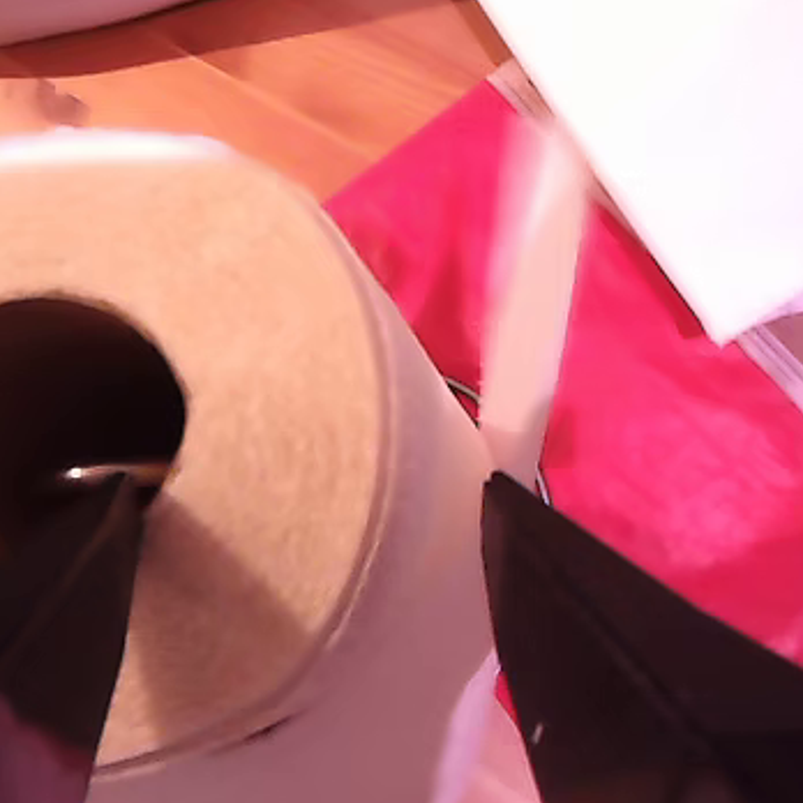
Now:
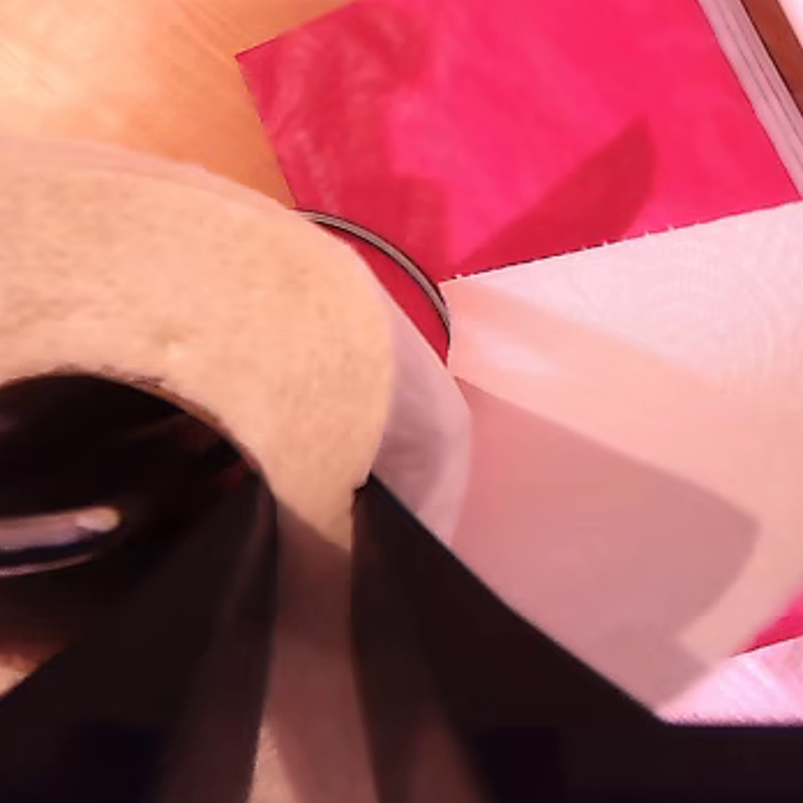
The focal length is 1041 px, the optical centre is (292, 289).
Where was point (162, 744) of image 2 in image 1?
on the gripper
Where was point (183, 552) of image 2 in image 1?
on the gripper
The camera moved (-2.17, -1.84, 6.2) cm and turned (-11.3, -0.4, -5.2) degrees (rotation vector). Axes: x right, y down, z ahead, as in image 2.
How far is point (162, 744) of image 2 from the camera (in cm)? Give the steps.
In image 1: it moves with the camera, so can't triangulate
Depth by eye ≈ 7.5 cm
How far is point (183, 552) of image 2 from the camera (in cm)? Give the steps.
In image 1: it moves with the camera, so can't triangulate
Depth by eye ≈ 10.6 cm
